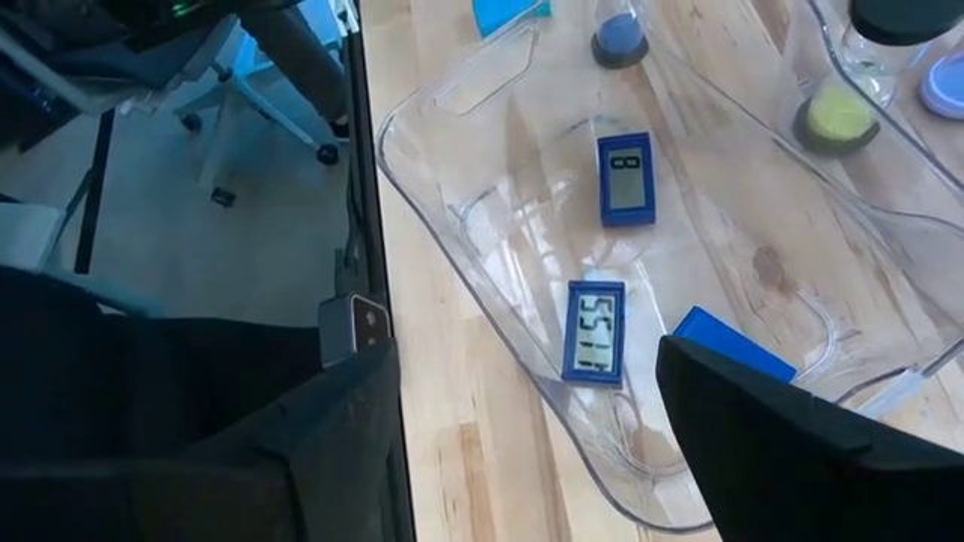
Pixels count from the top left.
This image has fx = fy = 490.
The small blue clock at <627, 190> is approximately 1.3 in in width.
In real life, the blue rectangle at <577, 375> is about 2.4 in long.
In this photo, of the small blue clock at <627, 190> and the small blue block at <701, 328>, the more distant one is the small blue clock.
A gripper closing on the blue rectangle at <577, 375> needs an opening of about 1.3 in.
